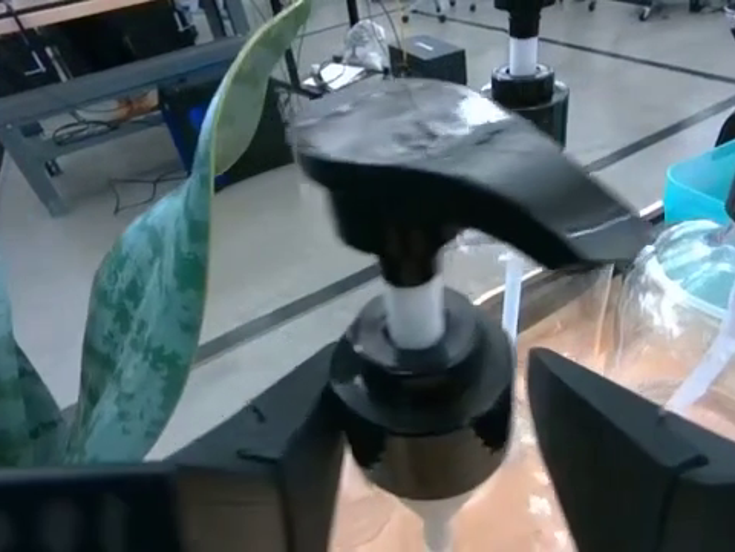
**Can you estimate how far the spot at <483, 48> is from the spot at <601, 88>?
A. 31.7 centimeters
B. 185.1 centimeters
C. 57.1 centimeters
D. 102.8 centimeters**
D.

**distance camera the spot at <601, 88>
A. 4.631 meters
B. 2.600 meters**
B.

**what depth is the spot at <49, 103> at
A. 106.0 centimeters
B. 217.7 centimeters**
B.

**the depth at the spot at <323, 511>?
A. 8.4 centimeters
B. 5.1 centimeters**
A.

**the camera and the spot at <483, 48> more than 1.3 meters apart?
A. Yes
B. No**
A.

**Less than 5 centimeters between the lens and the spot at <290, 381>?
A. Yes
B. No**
B.

